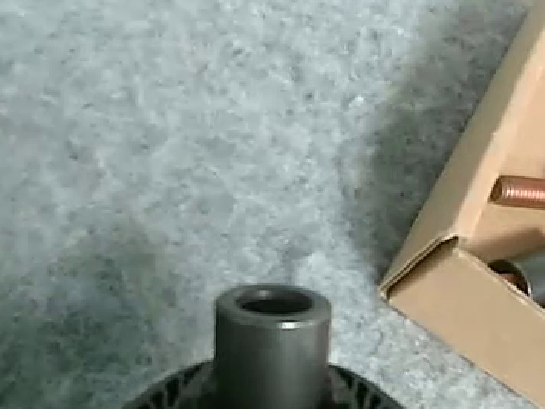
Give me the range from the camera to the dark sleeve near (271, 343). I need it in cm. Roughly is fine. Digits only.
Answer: 11
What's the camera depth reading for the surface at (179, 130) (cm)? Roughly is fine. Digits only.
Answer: 19
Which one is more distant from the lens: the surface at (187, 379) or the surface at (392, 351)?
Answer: surface at (392, 351)
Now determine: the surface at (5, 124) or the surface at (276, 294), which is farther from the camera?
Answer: surface at (5, 124)
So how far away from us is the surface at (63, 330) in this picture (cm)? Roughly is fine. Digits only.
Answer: 16
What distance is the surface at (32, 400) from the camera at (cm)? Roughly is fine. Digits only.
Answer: 15
